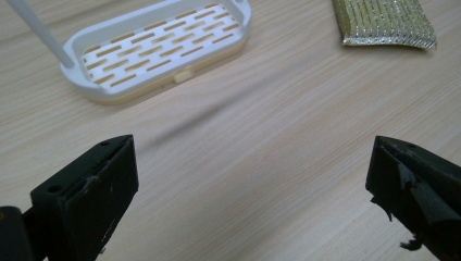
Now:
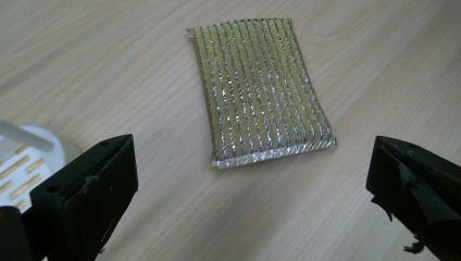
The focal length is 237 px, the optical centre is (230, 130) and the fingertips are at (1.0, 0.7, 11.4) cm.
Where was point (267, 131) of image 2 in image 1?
[384, 26]
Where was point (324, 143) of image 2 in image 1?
[428, 44]
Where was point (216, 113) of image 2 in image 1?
[345, 5]
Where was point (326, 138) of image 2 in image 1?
[430, 40]
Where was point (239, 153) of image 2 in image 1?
[365, 35]
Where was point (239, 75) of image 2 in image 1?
out of view
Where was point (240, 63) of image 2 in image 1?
out of view
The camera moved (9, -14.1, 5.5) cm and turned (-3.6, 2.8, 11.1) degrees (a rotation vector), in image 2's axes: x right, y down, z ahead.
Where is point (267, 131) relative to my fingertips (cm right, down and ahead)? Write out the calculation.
In image 1: (384, 26)
Lens distortion: small
Corrected for the turn = (384, 26) rotated by (3.6, -2.8, -11.1) degrees = (349, -16)
Disparity in y = -16 - 131 = -147 px
Pixels from centre = -16 - 130 = -146 px
Depth = (focal length × move down - pixels from centre × move ahead) / disparity = (237 × (-14.1) - (-146) × 5.5) / (-147) = (-3341.7 - (-803)) / (-147) = -2538.7 / (-147) = 17.3 cm
Right of the camera = (x - centre x) × depth / focal length = (267 - 230) × 17.3 / 237 = 2.7 cm
Down from the camera = (y - centre y) × depth / focal length = (131 - 130) × 17.3 / 237 = 0.1 cm
From the fingertips = (right, down, depth) - fingertips = (2.7, 0.1, 17.3) - (1.0, 0.7, 11.4) = (1.7, -0.6, 5.9) cm
Would closing now pinch that exact spot? no
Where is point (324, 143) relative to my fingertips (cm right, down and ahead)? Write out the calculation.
In image 1: (428, 44)
Lens distortion: small
Corrected for the turn = (428, 44) rotated by (3.6, -2.8, -11.1) degrees = (393, -5)
Disparity in y = -5 - 143 = -148 px
Pixels from centre = -5 - 130 = -135 px
Depth = (focal length × move down - pixels from centre × move ahead) / disparity = (237 × (-14.1) - (-135) × 5.5) / (-148) = (-3341.7 - (-742.5)) / (-148) = -2599.2 / (-148) = 17.6 cm
Right of the camera = (x - centre x) × depth / focal length = (324 - 230) × 17.6 / 237 = 7.0 cm
Down from the camera = (y - centre y) × depth / focal length = (143 - 130) × 17.6 / 237 = 1.0 cm
From the fingertips = (right, down, depth) - fingertips = (7.0, 1.0, 17.6) - (1.0, 0.7, 11.4) = (6.0, 0.3, 6.2) cm
Would closing now pinch that exact spot? no
